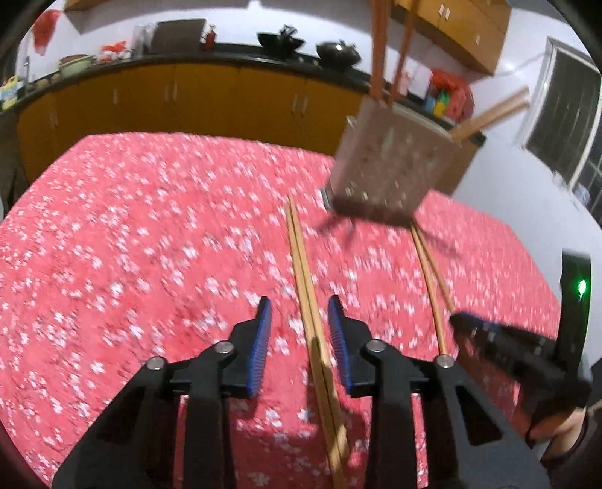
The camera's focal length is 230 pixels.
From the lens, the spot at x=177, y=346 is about 128 mm away.
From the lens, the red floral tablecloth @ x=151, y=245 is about 176 mm away.
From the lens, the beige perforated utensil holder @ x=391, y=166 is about 238 mm away.
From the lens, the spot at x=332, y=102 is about 1173 mm away.
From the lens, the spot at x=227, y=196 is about 250 mm away.
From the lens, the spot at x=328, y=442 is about 107 mm away.
